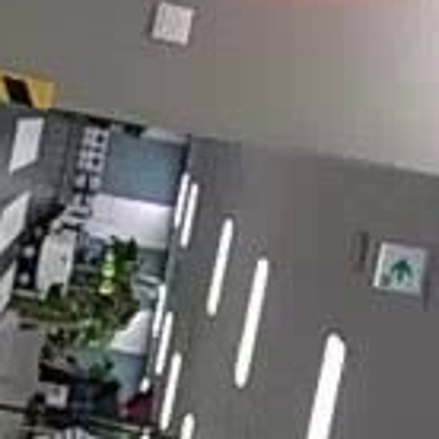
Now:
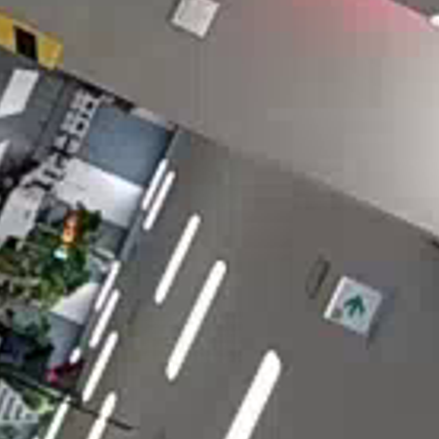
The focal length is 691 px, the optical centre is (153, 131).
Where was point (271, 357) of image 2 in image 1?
[334, 340]
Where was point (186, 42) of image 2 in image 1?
[171, 52]
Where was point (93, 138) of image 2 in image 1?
[111, 169]
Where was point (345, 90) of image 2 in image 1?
[335, 61]
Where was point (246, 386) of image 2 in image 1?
[316, 374]
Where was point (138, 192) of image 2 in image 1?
[167, 212]
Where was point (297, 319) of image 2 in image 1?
[349, 296]
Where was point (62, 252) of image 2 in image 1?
[106, 288]
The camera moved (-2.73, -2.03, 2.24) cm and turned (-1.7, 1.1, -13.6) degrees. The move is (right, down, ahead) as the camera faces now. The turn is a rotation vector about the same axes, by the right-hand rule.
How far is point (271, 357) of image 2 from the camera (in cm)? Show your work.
In image 1: (334, 340)
Lens distortion: small
Without the rotation = (334, 340) rotated by (1.7, -1.1, 13.6) degrees = (267, 352)
Disparity in y = 352 - 357 = -5 px, too small to triangulate
Estimated depth ≈ 452.8 cm
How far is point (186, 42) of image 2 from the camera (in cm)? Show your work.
In image 1: (171, 52)
Lens distortion: small
Without the rotation = (171, 52) rotated by (1.7, -1.1, 13.6) degrees = (178, 36)
Disparity in x = 178 - 186 = -8 px, too small to triangulate
Estimated depth ≈ 233.4 cm
